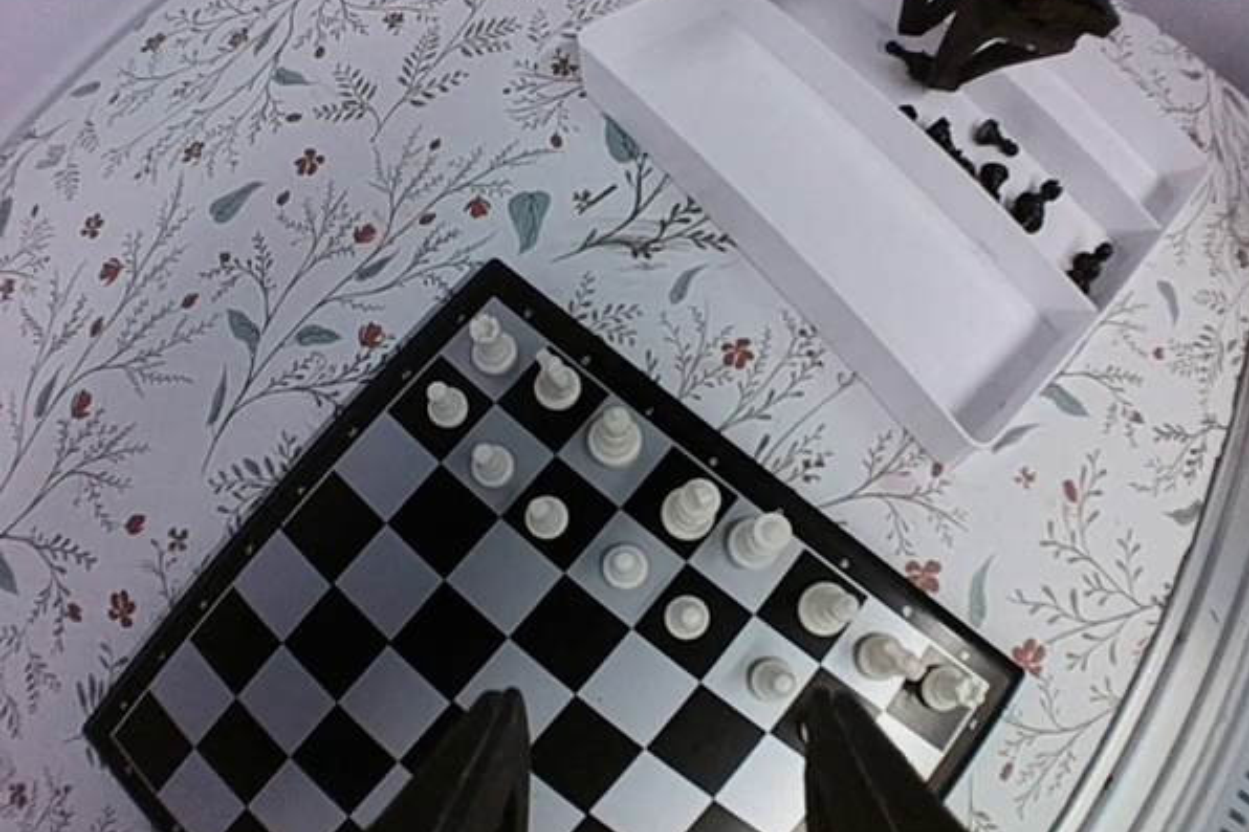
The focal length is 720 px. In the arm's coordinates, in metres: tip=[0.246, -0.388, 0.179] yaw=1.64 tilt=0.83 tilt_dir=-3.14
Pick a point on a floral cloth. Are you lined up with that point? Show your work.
Floral cloth: pixel (346, 118)
Spot straight below the gripper: (635, 671)
Offset right in the image ≈ -0.157 m
Offset up in the image ≈ 0.258 m
Image right, in the arm's axes = (cos(yaw), sin(yaw)) = (cos(1.64), sin(1.64)) = (-0.069, 0.998)
Image up, in the arm's axes = (-sin(yaw), cos(yaw)) = (-0.998, -0.069)
Move = offset right · image right + offset up · image up = -0.157 · (-0.069, 0.998) + 0.258 · (-0.998, -0.069) = (-0.247, -0.174) m
Target = tip + move = (0.246, -0.388) + (-0.247, -0.174) = (-0.001, -0.562) m
Length of the move = √((-0.247)² + (-0.174)²) = 0.302 m
Lined up (within 0.02 m)? 0.302 ≥ 0.02, so no
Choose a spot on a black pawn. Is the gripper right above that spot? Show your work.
Black pawn: pixel (1086, 265)
Spot straight below the gripper: (635, 671)
Offset right in the image ≈ 0.223 m
Offset up in the image ≈ 0.175 m
Image right, in the arm's axes = (cos(yaw), sin(yaw)) = (cos(1.64), sin(1.64)) = (-0.069, 0.998)
Image up, in the arm's axes = (-sin(yaw), cos(yaw)) = (-0.998, -0.069)
Move = offset right · image right + offset up · image up = 0.223 · (-0.069, 0.998) + 0.175 · (-0.998, -0.069) = (-0.190, 0.210) m
Target = tip + move = (0.246, -0.388) + (-0.190, 0.210) = (0.056, -0.178) m
Length of the move = √((-0.190)² + 0.210²) = 0.283 m
Lined up (within 0.02 m)? 0.283 ≥ 0.02, so no
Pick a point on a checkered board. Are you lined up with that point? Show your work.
Checkered board: pixel (384, 592)
Spot straight below the gripper: (635, 671)
Offset right in the image ≈ -0.094 m
Offset up in the image ≈ 0.025 m
Image right, in the arm's axes = (cos(yaw), sin(yaw)) = (cos(1.64), sin(1.64)) = (-0.069, 0.998)
Image up, in the arm's axes = (-sin(yaw), cos(yaw)) = (-0.998, -0.069)
Move = offset right · image right + offset up · image up = -0.094 · (-0.069, 0.998) + 0.025 · (-0.998, -0.069) = (-0.018, -0.096) m
Target = tip + move = (0.246, -0.388) + (-0.018, -0.096) = (0.228, -0.484) m
Length of the move = √((-0.018)² + (-0.096)²) = 0.098 m
Lined up (within 0.02 m)? 0.098 ≥ 0.02, so no
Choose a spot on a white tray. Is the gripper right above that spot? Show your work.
White tray: pixel (751, 78)
Spot straight below the gripper: (635, 671)
Offset right in the image ≈ 0.057 m
Offset up in the image ≈ 0.286 m
Image right, in the arm's axes = (cos(yaw), sin(yaw)) = (cos(1.64), sin(1.64)) = (-0.069, 0.998)
Image up, in the arm's axes = (-sin(yaw), cos(yaw)) = (-0.998, -0.069)
Move = offset right · image right + offset up · image up = 0.057 · (-0.069, 0.998) + 0.286 · (-0.998, -0.069) = (-0.289, 0.037) m
Target = tip + move = (0.246, -0.388) + (-0.289, 0.037) = (-0.043, -0.351) m
Length of the move = √((-0.289)² + 0.037²) = 0.291 m
Lined up (within 0.02 m)? 0.291 ≥ 0.02, so no
